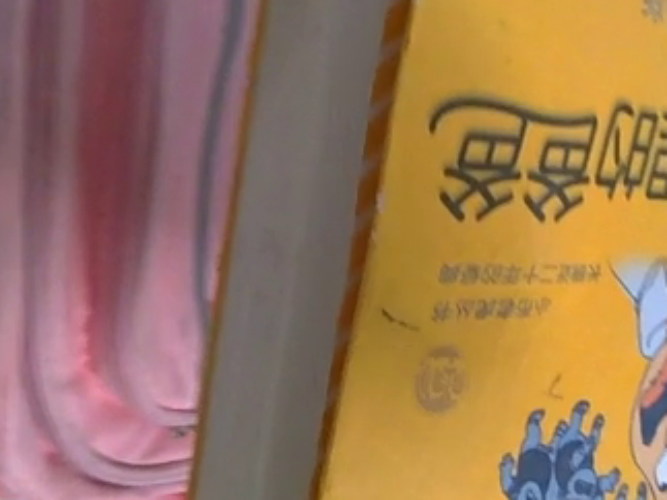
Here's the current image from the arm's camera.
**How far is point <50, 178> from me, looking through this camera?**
9.8 in, roughly.

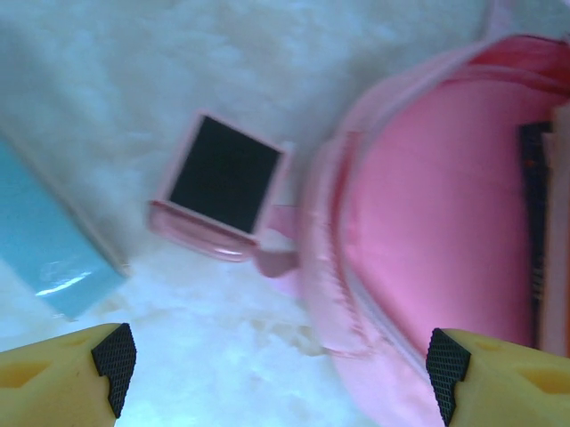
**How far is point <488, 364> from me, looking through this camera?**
2.8 in, roughly.

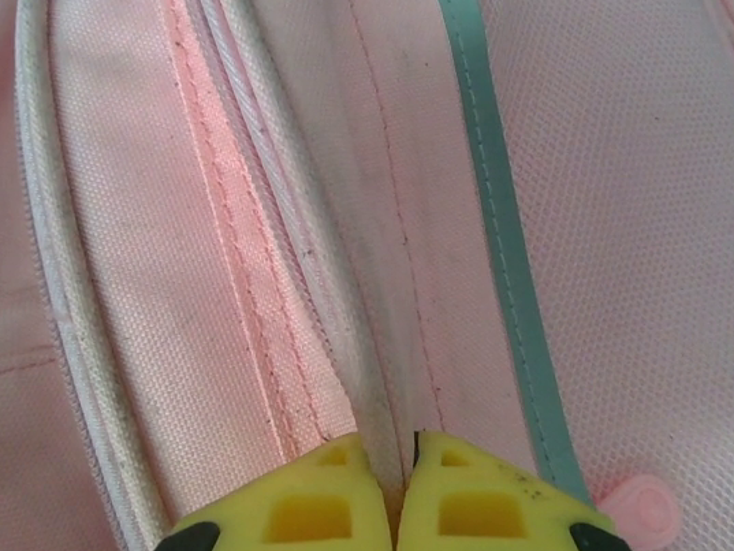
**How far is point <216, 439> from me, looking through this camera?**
4.0 in, roughly.

